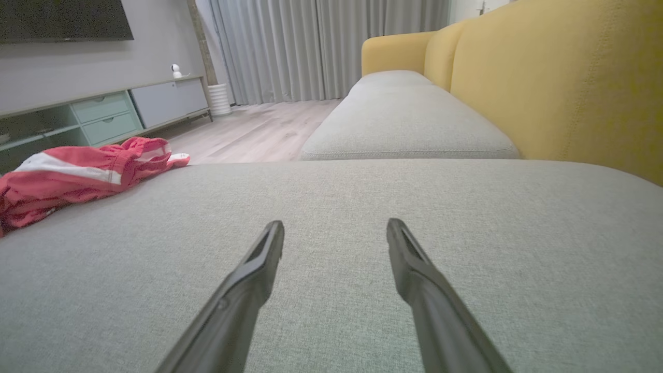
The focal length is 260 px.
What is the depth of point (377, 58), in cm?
253.9
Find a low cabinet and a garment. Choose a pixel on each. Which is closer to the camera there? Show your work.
Low cabinet: pixel (103, 114), depth ≈ 181.9 cm
Garment: pixel (77, 171), depth ≈ 37.4 cm
Depths: 37.4 < 181.9
Closer: garment
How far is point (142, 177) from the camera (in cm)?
47.1
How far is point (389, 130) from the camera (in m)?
0.675
